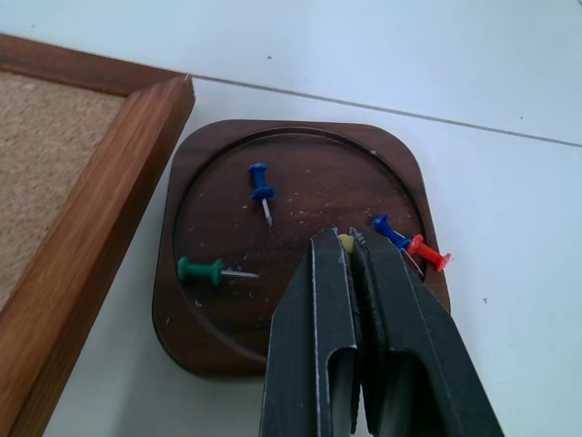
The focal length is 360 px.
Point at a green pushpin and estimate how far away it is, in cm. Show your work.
Pixel: (188, 270)
Edge pixels: (178, 269), (258, 275)
Size in the image = √((258 - 178)² + (275 - 269)²) = 80 px
Real size ≈ 2.6 cm
Distance from the camera = focal length · real size / size in the image = 360 · 2.6 / 80 = 11.7 cm
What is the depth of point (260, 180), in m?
0.14
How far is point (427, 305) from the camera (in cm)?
6.5
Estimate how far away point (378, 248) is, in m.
0.08
